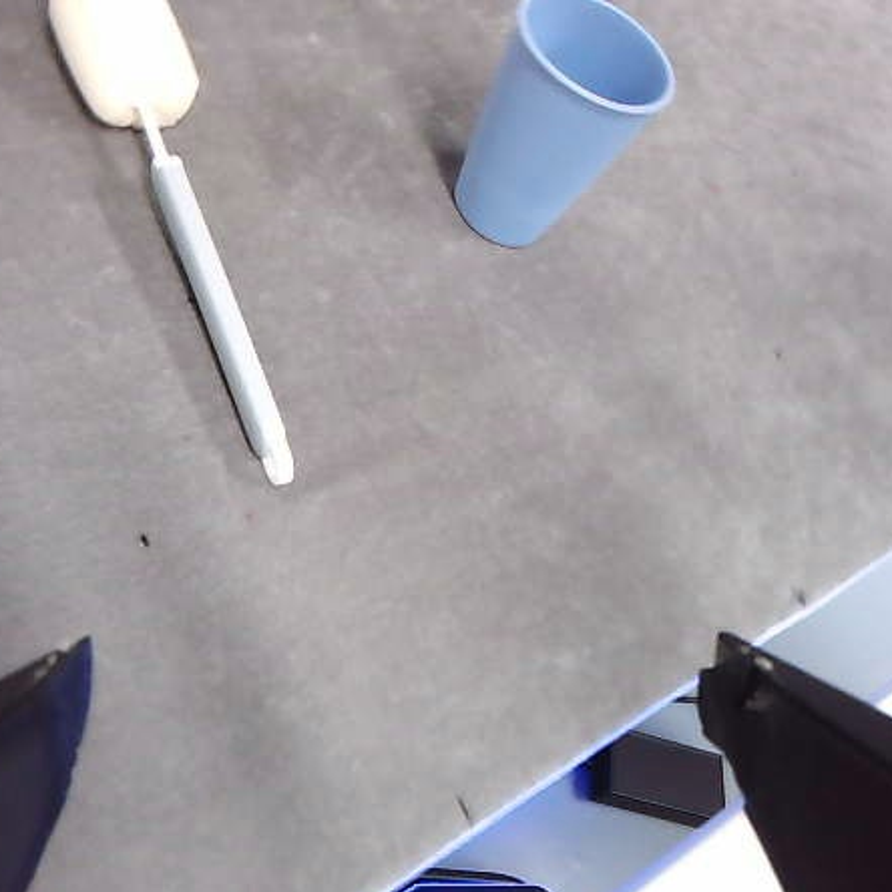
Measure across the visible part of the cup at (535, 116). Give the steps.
Real size ≈ 7.0 cm
Edges: (487, 99), (623, 148)
Size in the image = √((623 - 487)² + (148 - 99)²) = 145 px
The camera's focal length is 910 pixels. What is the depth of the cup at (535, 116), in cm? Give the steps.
Depth = focal length · real size / size in the image = 910 · 7.0 / 145 = 43.9 cm
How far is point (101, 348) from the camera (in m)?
0.381
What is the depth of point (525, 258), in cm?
50.6
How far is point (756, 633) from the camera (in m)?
0.436
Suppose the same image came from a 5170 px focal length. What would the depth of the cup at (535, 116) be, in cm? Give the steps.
Depth = focal length · real size / size in the image = 5170 · 7.0 / 145 = 249.6 cm
